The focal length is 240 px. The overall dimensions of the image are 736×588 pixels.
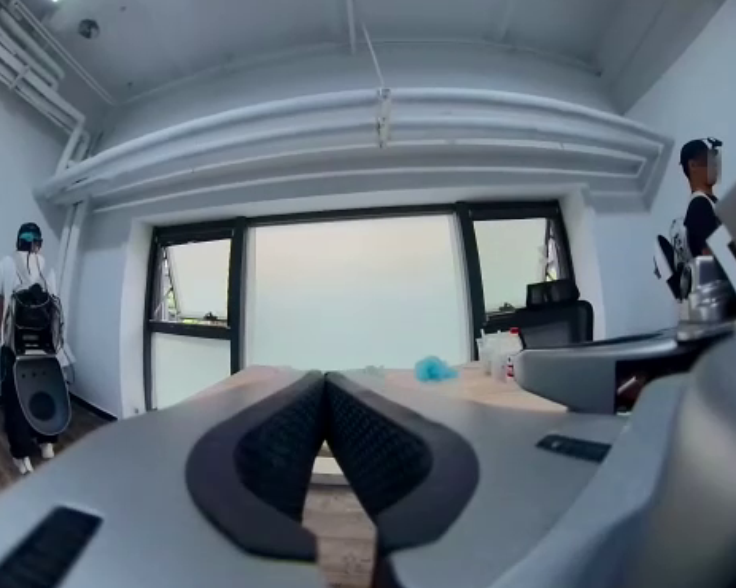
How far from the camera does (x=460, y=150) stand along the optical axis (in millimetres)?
1375

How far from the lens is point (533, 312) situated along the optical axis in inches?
54.73

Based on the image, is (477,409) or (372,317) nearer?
(477,409)

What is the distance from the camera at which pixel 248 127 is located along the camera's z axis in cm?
90.2

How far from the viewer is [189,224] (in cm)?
159.4

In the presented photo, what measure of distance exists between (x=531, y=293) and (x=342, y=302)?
1.211 m

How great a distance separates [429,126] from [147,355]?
8.700ft

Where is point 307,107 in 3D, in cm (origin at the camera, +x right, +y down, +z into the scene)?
(-24.7, -84.9, 86.3)

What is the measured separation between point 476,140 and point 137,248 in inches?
103.25

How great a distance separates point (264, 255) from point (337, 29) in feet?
6.439

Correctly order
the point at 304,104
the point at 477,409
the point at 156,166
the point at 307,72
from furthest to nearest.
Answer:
the point at 307,72 > the point at 156,166 > the point at 304,104 > the point at 477,409

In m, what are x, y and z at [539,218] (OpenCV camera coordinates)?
(1.464, -0.568, 1.805)

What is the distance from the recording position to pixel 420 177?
4.582 feet

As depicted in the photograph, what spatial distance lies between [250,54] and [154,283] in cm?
221.5

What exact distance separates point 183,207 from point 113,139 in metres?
1.299

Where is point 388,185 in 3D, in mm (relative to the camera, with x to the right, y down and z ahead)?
(144, -660, 1383)

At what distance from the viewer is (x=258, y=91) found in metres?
1.263

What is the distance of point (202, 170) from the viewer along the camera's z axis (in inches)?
48.94

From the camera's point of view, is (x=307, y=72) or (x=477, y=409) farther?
(x=307, y=72)

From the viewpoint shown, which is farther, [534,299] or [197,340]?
[197,340]

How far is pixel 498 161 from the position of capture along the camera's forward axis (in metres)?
1.419

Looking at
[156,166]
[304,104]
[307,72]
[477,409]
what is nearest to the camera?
[477,409]

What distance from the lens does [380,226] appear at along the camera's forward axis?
5.649ft
